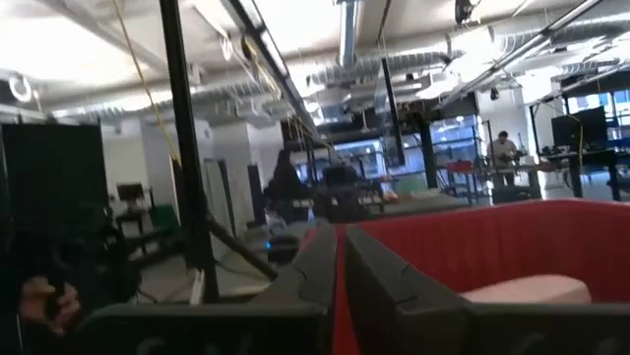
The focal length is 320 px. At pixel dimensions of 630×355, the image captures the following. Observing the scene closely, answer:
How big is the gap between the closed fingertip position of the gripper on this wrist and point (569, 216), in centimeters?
56.1

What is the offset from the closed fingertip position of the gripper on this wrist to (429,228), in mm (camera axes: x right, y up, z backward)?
(191, -66, -439)

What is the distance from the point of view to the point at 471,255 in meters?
0.54

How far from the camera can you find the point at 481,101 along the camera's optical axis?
17.505ft

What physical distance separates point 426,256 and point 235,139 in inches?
199.32

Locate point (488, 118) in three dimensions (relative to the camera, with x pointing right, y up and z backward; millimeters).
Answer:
(2957, 1014, -5311)

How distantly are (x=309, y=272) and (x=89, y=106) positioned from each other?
18.201 ft

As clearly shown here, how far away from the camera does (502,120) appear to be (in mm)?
5282

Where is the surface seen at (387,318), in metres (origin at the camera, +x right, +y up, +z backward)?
(0.016, -0.030, -0.069)

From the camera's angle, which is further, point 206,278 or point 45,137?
point 45,137

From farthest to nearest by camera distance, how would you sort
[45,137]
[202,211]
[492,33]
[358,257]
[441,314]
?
1. [492,33]
2. [45,137]
3. [202,211]
4. [358,257]
5. [441,314]

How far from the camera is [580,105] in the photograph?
4.77m

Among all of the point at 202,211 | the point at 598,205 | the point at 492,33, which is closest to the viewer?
the point at 598,205

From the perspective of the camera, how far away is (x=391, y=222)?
21.74 inches

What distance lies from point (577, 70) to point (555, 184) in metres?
1.83

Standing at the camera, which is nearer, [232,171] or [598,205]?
[598,205]

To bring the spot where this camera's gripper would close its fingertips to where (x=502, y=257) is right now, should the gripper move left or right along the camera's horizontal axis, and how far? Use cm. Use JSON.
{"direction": "right", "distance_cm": 31.3}

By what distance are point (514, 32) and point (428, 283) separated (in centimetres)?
545.6

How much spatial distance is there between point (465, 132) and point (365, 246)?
5.95 meters

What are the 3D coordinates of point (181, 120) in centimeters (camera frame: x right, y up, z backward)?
(-31.4, 14.0, -76.3)

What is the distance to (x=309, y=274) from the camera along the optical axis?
2.73 inches

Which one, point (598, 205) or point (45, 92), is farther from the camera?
point (45, 92)

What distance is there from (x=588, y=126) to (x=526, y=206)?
518.7 centimetres

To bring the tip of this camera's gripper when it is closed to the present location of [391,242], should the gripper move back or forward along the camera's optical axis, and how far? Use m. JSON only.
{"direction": "forward", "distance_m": 0.442}

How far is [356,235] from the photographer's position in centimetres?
9.6

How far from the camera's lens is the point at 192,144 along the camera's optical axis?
2.518 feet

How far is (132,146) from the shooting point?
4809 mm
